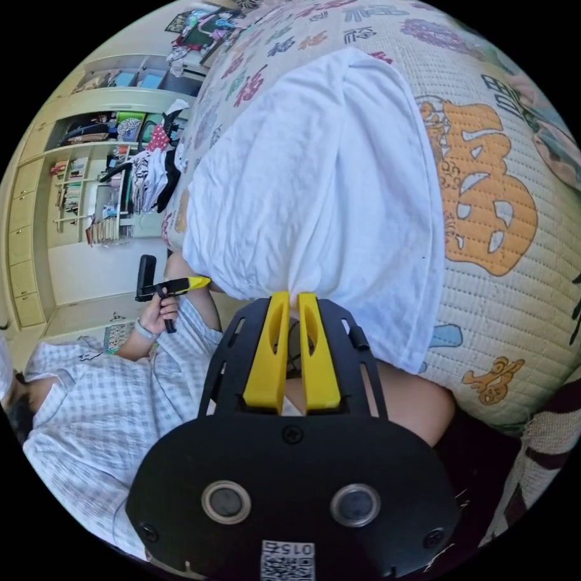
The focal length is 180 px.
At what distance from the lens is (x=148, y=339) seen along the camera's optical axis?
0.36 meters

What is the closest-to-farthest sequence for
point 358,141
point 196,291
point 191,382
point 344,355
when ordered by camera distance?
1. point 344,355
2. point 358,141
3. point 191,382
4. point 196,291

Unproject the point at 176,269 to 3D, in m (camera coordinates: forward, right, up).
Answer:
(0.477, -0.347, 0.067)

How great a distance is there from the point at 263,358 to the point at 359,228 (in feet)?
0.41

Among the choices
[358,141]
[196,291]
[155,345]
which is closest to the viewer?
[358,141]

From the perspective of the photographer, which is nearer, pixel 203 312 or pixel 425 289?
pixel 425 289

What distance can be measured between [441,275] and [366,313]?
0.07 meters

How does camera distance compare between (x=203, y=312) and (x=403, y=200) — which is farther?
(x=203, y=312)

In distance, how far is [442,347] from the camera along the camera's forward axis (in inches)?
4.11

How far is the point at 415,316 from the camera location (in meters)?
0.12

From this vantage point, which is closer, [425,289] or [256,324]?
[256,324]

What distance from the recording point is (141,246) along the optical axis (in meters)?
1.80

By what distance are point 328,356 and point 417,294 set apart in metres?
0.10

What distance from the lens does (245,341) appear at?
8.1 centimetres

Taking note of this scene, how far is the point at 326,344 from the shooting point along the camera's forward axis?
0.08 m

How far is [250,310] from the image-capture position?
0.10 meters

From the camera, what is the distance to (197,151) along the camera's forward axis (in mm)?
410

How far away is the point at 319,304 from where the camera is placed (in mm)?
105

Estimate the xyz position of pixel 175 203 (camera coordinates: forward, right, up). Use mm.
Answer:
(620, -490, 373)

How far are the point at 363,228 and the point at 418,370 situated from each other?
131mm

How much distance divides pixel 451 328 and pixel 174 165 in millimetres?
922

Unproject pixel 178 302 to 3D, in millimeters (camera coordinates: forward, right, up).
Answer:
(418, -296, -30)

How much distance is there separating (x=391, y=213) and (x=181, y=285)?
41.6cm
